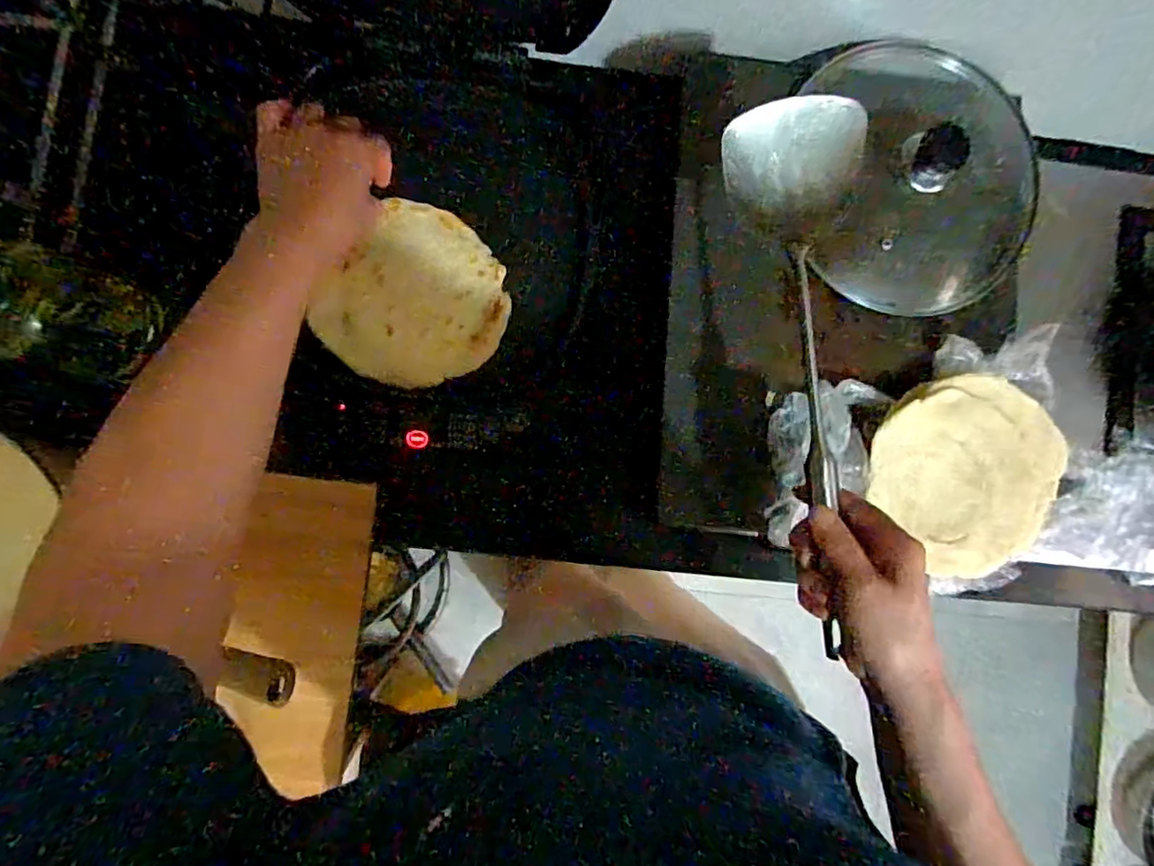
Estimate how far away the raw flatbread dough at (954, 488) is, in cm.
53.0
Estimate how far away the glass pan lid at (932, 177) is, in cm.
54.4
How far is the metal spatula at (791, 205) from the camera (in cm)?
40.9
